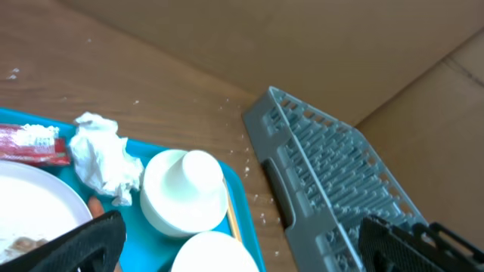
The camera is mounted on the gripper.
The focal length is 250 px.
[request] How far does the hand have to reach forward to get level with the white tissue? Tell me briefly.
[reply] About 15.6 cm along the axis.
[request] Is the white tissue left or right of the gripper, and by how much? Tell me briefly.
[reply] Looks like 14.9 cm left.
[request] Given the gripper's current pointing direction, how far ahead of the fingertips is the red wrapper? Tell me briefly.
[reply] 16.1 cm more.
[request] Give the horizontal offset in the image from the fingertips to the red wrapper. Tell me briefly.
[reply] Around 22.9 cm left.
